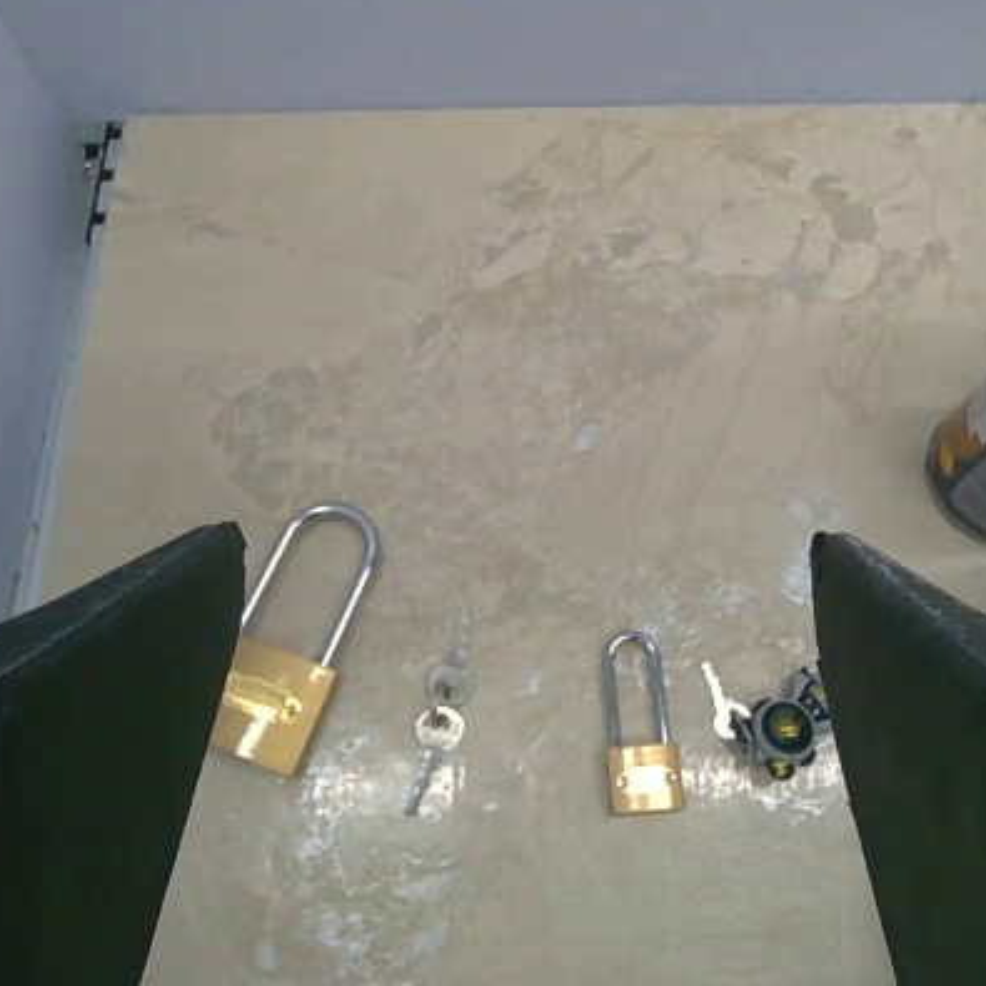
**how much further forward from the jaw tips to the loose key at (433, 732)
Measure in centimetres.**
Around 8.5 centimetres.

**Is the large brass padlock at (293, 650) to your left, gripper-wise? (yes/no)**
Yes.

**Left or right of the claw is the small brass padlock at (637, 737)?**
Right.

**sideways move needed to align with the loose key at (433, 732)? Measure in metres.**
Left by 0.052 metres.

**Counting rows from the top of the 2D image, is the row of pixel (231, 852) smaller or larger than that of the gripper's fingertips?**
Larger.

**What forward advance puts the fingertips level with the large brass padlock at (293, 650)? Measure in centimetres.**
Around 11.7 centimetres.

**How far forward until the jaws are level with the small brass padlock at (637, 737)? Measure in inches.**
Around 3.3 inches.

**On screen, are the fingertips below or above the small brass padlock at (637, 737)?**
Above.

